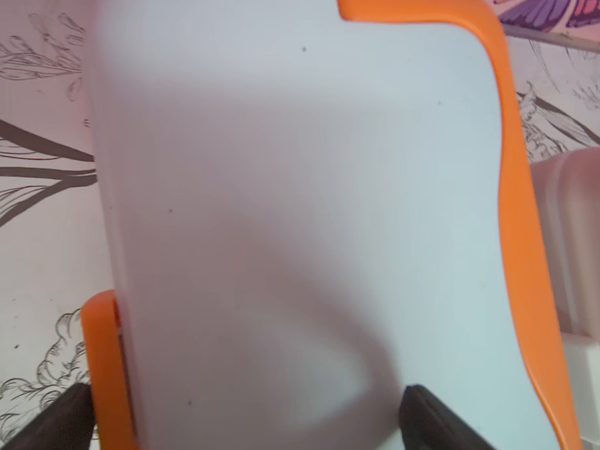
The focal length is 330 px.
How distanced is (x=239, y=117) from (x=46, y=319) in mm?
187

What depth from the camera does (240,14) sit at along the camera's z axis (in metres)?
0.083

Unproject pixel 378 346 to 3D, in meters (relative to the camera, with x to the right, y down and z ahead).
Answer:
(0.021, 0.033, 0.101)

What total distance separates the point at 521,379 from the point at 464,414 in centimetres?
2.5

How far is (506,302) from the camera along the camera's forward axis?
120 millimetres

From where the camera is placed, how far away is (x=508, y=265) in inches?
4.78

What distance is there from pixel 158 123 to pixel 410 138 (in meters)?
0.074

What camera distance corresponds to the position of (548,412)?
12.6 centimetres

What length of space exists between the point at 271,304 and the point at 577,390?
19.5 cm

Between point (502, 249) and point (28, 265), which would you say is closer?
point (502, 249)

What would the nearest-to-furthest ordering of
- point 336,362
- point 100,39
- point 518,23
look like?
point 100,39 → point 336,362 → point 518,23

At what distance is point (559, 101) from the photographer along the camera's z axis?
1.472 feet

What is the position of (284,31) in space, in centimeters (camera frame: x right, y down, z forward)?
(-0.5, -4.9, 8.8)

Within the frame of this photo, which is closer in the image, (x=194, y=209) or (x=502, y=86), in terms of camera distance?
(x=194, y=209)

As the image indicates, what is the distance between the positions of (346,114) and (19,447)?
0.108 meters

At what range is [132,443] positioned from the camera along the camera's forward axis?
0.077 meters

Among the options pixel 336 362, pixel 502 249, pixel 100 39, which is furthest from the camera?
pixel 502 249

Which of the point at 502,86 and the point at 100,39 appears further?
the point at 502,86

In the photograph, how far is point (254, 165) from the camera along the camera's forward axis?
0.277ft

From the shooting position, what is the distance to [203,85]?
79 millimetres

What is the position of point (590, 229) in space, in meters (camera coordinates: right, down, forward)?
(0.142, 0.002, 0.191)

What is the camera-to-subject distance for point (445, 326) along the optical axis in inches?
4.34

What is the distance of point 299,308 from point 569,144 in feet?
1.625
